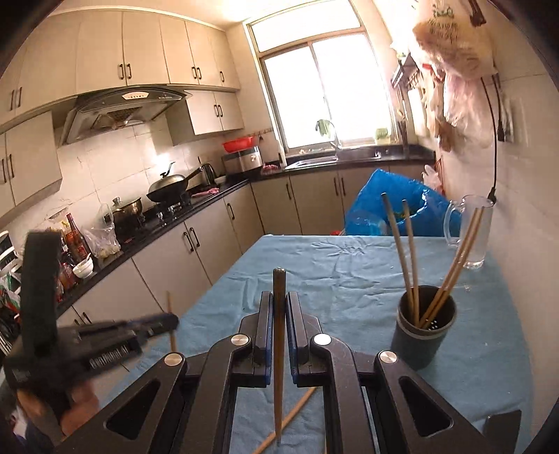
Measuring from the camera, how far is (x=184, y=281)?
1.159m

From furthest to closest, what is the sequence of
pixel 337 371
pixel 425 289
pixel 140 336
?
1. pixel 425 289
2. pixel 140 336
3. pixel 337 371

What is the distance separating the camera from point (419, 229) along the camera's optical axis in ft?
1.755

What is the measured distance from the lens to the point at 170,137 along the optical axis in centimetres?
156.7

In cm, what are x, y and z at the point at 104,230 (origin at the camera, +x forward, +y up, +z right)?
(78.5, 5.4, -81.9)

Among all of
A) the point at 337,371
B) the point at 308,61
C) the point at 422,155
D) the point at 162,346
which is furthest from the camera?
the point at 308,61

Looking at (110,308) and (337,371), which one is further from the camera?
(110,308)

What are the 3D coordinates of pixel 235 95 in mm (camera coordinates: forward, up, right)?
(1861, 1559, -425)

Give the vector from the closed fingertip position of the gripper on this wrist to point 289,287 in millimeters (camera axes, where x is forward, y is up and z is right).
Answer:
(336, -63, 30)

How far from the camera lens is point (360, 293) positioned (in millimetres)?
393

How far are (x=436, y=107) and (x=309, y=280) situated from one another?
87.9 centimetres

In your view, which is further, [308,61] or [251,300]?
[308,61]

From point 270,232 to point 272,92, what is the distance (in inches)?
57.90

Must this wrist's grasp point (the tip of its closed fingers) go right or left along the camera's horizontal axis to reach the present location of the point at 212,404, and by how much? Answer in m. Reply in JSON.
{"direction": "left", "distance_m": 0.020}

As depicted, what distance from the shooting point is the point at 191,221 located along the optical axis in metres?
1.206

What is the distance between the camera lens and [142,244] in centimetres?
91.6

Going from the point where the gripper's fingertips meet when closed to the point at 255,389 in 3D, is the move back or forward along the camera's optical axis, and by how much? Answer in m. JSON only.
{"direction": "forward", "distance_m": 0.131}

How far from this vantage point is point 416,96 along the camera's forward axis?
971 mm

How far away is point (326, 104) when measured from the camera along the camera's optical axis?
5.549 feet

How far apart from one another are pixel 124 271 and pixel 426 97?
5.858ft

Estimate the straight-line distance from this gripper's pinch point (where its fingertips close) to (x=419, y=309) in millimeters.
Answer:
227

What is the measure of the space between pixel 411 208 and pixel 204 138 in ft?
6.348

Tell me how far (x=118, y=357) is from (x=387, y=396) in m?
0.142

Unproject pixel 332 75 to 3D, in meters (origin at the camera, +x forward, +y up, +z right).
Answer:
(1.510, 1.562, 0.540)

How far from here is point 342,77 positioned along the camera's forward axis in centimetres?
148.3

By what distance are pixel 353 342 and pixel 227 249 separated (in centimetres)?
130.0

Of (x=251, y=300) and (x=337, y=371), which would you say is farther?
(x=251, y=300)
